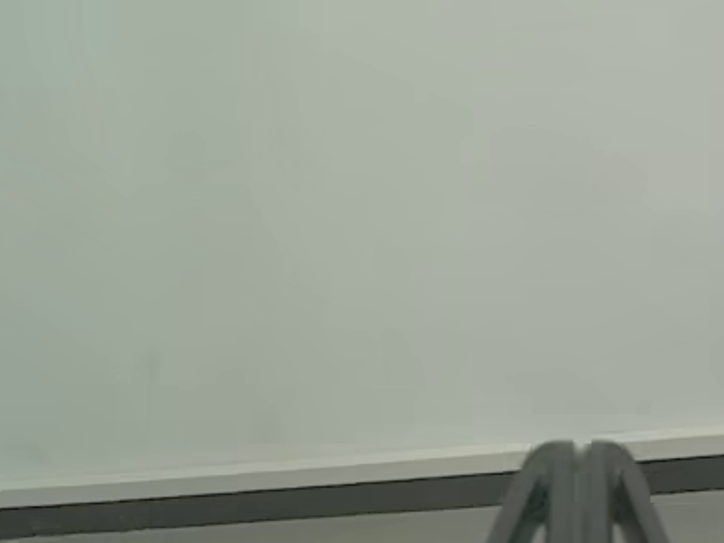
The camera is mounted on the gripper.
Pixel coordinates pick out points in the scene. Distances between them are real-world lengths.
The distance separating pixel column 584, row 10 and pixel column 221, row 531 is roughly 61.5 cm.
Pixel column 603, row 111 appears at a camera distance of 65.9 cm.
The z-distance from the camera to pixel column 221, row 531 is 94.4 cm.
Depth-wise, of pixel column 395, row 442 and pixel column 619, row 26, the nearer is pixel column 619, row 26.
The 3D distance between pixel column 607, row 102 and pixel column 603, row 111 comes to 0.7 cm.
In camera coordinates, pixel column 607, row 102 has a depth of 65.6 cm.
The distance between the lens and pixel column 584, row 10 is 63.6 cm.
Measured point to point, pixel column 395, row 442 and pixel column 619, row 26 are 42.1 cm apart.
